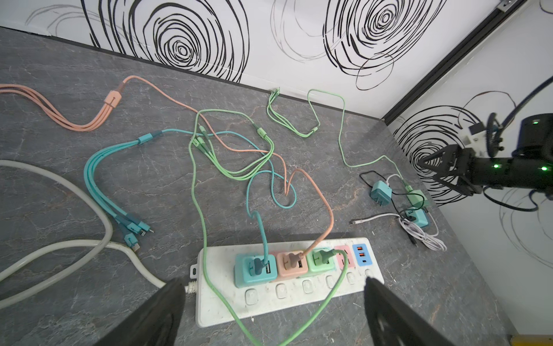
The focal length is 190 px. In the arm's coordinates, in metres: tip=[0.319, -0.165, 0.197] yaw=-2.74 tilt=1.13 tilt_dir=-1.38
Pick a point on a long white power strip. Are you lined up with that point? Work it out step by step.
Long white power strip: pixel (265, 310)
Where the gripper would land if lowered straight down: (212, 308)
Offset right in the picture ≈ 0.064 m
Offset up in the picture ≈ 0.000 m
Picture right, in the arm's axes = (cos(yaw), sin(yaw)) = (cos(-2.74), sin(-2.74)) = (-0.920, -0.391)
Picture up, in the arm's axes = (-sin(yaw), cos(yaw)) = (0.391, -0.920)
Move = offset right × picture right + offset up × picture up = 0.064 × (-0.920, -0.391) + 0.000 × (0.391, -0.920) = (-0.059, -0.025) m
Goal = tip + move = (0.319, -0.165) + (-0.059, -0.025) = (0.260, -0.190) m
Distance to move = √((-0.059)² + (-0.025)²) = 0.064 m
Lined up (within 0.02 m)? 0.064 ≥ 0.02, so no
